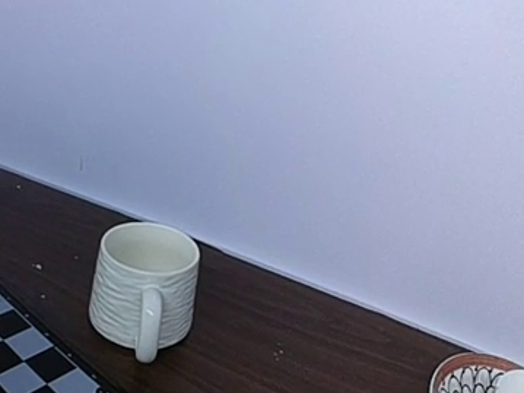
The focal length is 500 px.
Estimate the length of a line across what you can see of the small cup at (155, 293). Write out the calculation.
True span ≈ 9.3 cm
Edge pixels: (94, 283), (195, 300)
Apparent span = √((195 − 94)² + (300 − 283)²) = 102 px
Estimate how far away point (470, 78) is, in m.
0.454
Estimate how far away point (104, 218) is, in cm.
66.1
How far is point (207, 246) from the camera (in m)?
0.645
